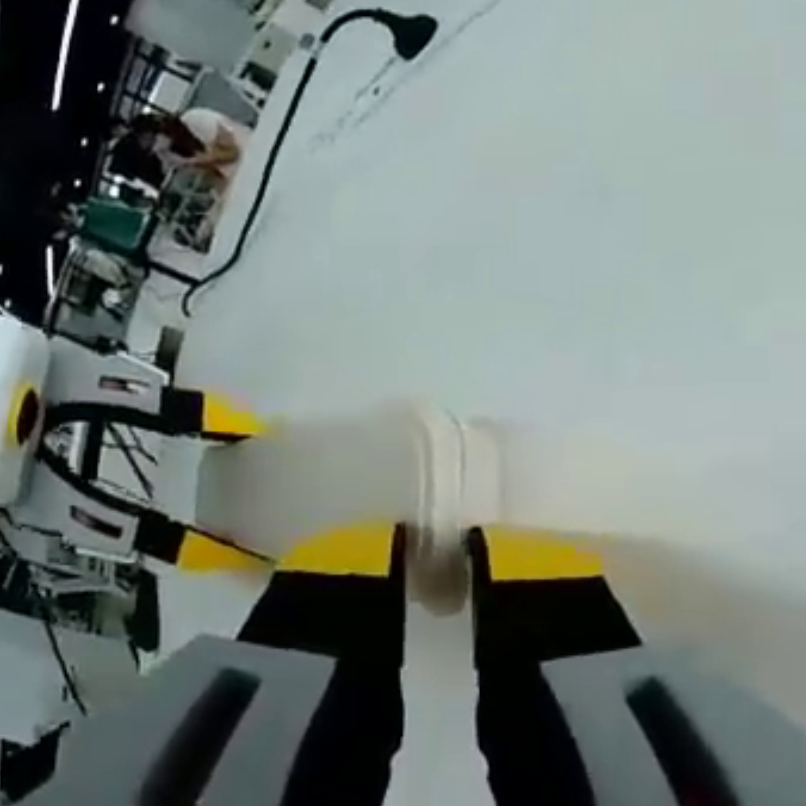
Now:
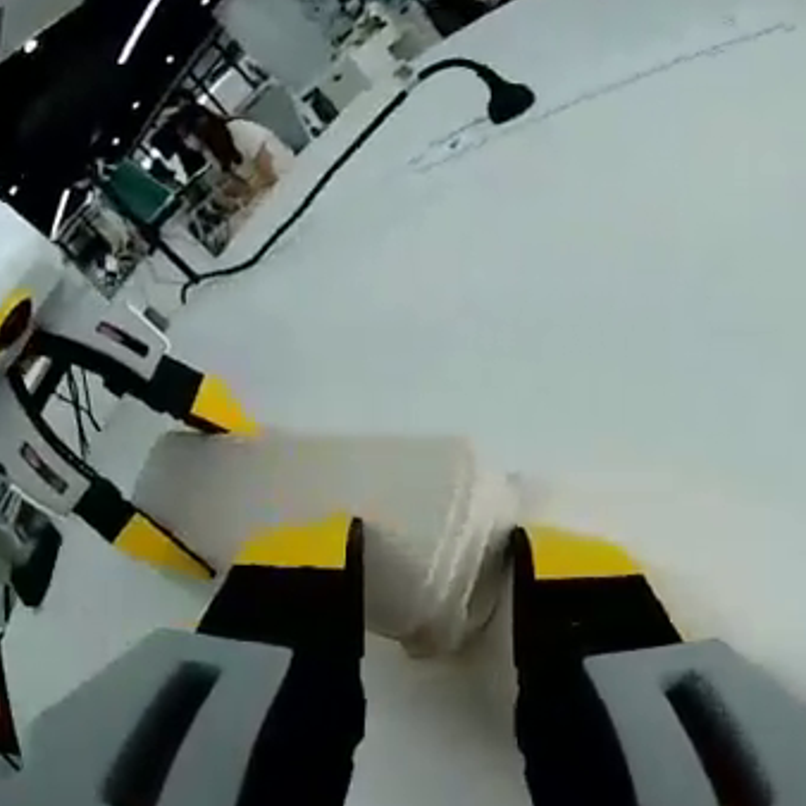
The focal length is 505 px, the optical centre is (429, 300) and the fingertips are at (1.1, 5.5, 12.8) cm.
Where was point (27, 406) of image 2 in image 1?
[66, 474]
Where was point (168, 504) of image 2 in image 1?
[221, 515]
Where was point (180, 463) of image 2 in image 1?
[224, 473]
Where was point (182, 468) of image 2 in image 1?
[226, 477]
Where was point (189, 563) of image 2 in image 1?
[254, 563]
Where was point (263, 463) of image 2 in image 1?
[289, 455]
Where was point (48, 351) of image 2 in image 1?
[76, 416]
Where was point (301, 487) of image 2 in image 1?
[320, 466]
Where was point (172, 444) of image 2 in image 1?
[215, 457]
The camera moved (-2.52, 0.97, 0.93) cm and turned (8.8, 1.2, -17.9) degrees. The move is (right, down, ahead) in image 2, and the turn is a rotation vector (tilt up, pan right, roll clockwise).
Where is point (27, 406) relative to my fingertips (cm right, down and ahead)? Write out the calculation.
Match in image 1: (66, 474)
Lens distortion: too large to triangulate
Depth ≈ 15.9 cm
Right of the camera ≈ -17.0 cm
Down from the camera ≈ 4.5 cm
From the fingertips = (right, down, depth) - fingertips = (-17.0, 4.5, 15.9) - (1.1, 5.5, 12.8) = (-18.1, -1.0, 3.1) cm
Would closing now pinch that exact spot? no
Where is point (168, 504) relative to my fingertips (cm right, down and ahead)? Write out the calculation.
Match in image 1: (221, 515)
Lens distortion: large, but it has little effect on this depth
Corrected for the turn = (221, 515) rotated by (-8.8, -1.2, 17.9) degrees = (120, 530)
Shift in x = 120 - 168 = -48 px
Pixels from centre = 120 - 429 = -309 px
Depth = (focal length * move right - pixels from centre * move ahead) / shift = (505 * (-2.52) - (-309) * 0.93) / (-48) = (-1272.6 - (-287.37)) / (-48) = -985.23 / (-48) = 20.5 cm
Right of the camera ≈ -12.6 cm
Down from the camera ≈ 9.8 cm
From the fingertips = (right, down, depth) - fingertips = (-12.6, 9.8, 20.5) - (1.1, 5.5, 12.8) = (-13.7, 4.3, 7.7) cm
Would closing now pinch that exact spot? no
